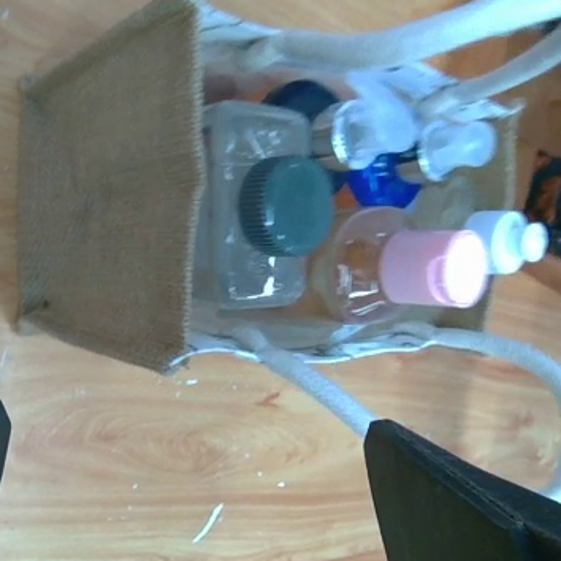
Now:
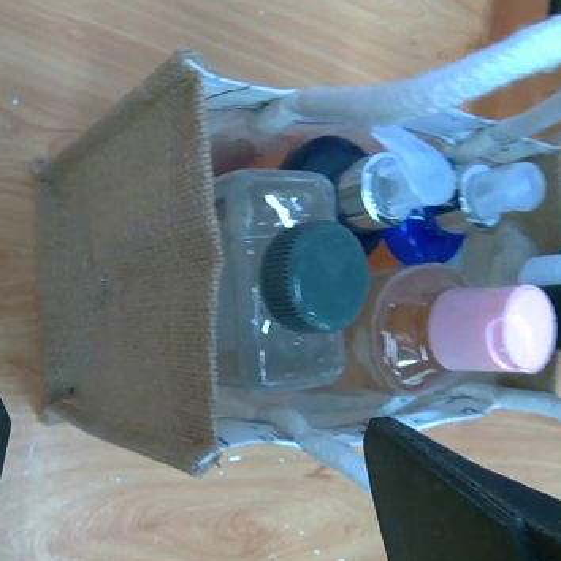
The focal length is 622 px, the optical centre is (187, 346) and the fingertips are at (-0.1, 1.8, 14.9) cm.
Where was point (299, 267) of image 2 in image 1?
[273, 195]
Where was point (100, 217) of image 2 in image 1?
[86, 138]
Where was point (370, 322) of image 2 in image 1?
[329, 255]
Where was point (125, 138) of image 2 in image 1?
[118, 62]
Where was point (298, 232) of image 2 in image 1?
[275, 163]
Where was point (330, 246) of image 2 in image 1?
[302, 179]
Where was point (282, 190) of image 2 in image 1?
[263, 125]
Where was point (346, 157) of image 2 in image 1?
[320, 101]
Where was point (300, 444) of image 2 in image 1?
[259, 356]
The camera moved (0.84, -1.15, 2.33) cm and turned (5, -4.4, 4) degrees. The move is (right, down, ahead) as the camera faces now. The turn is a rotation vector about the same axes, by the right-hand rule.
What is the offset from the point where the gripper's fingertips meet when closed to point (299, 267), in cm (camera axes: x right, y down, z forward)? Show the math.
In image 1: (273, 195)
Lens distortion: small
Without the rotation = (273, 195) rotated by (-5, 4.4, -4) degrees = (311, 243)
Disparity in y = 243 − 267 = -24 px
Pixels from centre = 243 − 346 = -103 px
Depth = (focal length × move down − pixels from centre × move ahead) ÷ disparity = (622 × (-1.15) − (-103) × 2.33) ÷ (-24) = (-715.3 − (-239.99)) ÷ (-24) = -475.31 ÷ (-24) = 19.8 cm
Right of the camera = (x − centre x) × depth ÷ focal length = (299 − 187) × 19.8 ÷ 622 = 3.6 cm
Down from the camera = (y − centre y) × depth ÷ focal length = (267 − 346) × 19.8 ÷ 622 = -2.5 cm
From the fingertips = (right, down, depth) − fingertips = (3.6, -2.5, 19.8) − (-0.1, 1.8, 14.9) = (3.7, -4.3, 4.9) cm
Would closing now pinch that exact spot? no
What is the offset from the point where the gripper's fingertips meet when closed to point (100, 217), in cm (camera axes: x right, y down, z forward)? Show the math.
In image 1: (86, 138)
Lens distortion: small
Without the rotation = (86, 138) rotated by (-5, 4.4, -4) degrees = (124, 204)
Disparity in x = 124 − 100 = 24 px
Pixels from centre = 124 − 187 = -63 px
Depth = (focal length × move right − pixels from centre × move ahead) ÷ disparity = (622 × 0.84 − (-63) × 2.33) ÷ 24 = (522.48 − (-146.79)) ÷ 24 = 669.27 ÷ 24 = 27.9 cm
Right of the camera = (x − centre x) × depth ÷ focal length = (100 − 187) × 27.9 ÷ 622 = -3.9 cm
Down from the camera = (y − centre y) × depth ÷ focal length = (217 − 346) × 27.9 ÷ 622 = -5.8 cm
From the fingertips = (right, down, depth) − fingertips = (-3.9, -5.8, 27.9) − (-0.1, 1.8, 14.9) = (-3.8, -7.6, 13.0) cm
Would closing now pinch that exact spot? no
